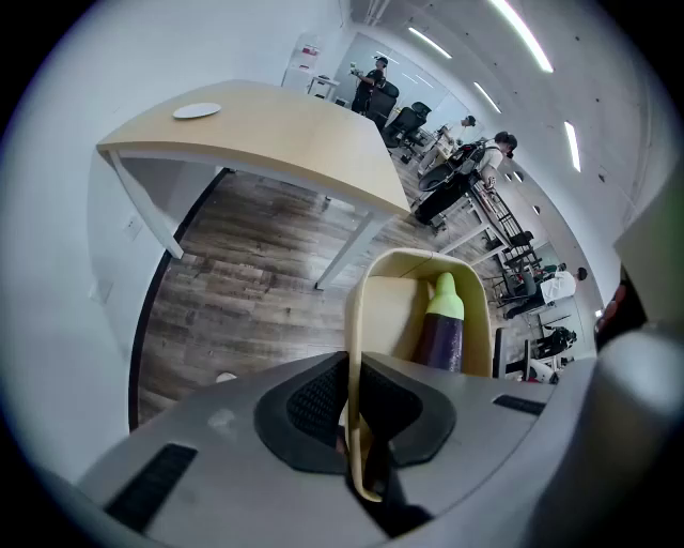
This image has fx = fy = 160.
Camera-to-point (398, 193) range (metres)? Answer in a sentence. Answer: Point (398, 193) sits 0.427 m from the camera.
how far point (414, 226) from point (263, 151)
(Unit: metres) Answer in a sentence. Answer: The segment joining point (414, 226) and point (263, 151) has a length of 1.895 m.
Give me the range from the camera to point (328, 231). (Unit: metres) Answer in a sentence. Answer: The depth of point (328, 231) is 1.194 m.
